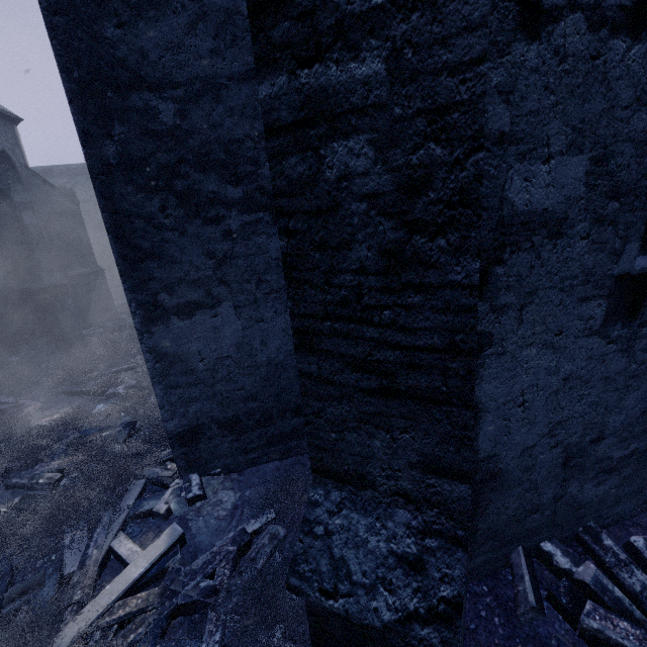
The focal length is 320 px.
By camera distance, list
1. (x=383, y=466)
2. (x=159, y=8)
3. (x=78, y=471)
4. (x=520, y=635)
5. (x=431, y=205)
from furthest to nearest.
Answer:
(x=78, y=471)
(x=159, y=8)
(x=520, y=635)
(x=383, y=466)
(x=431, y=205)

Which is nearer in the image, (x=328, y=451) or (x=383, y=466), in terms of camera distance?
(x=383, y=466)

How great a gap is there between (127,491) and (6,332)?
8647 mm

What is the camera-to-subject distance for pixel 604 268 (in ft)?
7.98

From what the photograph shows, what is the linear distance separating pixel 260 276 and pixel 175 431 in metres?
2.38

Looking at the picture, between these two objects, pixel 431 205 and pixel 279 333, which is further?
pixel 279 333

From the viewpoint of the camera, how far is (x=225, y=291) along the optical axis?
4055mm

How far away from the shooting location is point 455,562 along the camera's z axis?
107 cm

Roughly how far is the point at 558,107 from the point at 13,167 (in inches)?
588

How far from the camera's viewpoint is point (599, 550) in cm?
311

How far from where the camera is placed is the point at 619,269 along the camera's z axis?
2.47m

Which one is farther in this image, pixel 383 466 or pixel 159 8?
pixel 159 8

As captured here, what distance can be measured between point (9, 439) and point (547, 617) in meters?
8.36

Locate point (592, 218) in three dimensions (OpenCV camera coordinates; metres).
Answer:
(1.90, -0.74, 2.28)

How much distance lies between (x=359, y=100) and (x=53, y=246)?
15.2 m

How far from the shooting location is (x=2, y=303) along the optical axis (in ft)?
31.0

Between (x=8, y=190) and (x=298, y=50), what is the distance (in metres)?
11.9

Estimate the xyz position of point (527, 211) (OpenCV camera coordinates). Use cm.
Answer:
(134, -73, 212)

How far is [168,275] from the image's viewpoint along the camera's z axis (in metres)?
3.84

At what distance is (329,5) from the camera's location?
83cm

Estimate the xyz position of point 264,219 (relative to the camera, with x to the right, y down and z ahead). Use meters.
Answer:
(-0.72, -1.27, 3.95)

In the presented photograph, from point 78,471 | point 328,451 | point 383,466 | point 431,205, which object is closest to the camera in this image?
point 431,205

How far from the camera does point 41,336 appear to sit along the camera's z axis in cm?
1011
